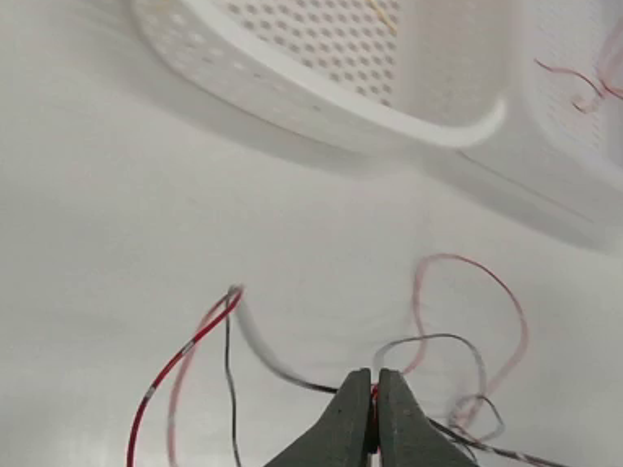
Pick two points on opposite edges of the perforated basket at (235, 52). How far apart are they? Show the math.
Real span ≈ 22.1 cm
Edge pixels: (142, 31), (496, 31)
Span in pixels = 496 − 142 = 354 px
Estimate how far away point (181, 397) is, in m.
0.333
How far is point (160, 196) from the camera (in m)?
0.346
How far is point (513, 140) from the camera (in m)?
0.415
